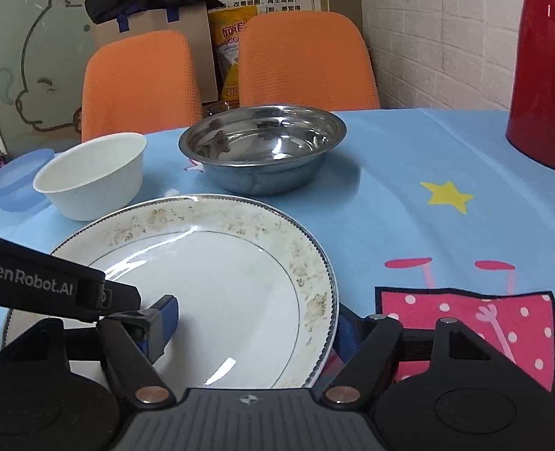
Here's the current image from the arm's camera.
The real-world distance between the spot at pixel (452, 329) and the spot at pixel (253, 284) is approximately 10.1 cm.
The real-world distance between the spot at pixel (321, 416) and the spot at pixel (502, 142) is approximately 42.1 cm.
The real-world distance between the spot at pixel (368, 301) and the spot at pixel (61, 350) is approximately 14.9 cm.
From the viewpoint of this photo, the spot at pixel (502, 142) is 33.3 cm away.
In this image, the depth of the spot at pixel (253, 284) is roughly 16.1 cm.
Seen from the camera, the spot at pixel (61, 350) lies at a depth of 6.5 cm.
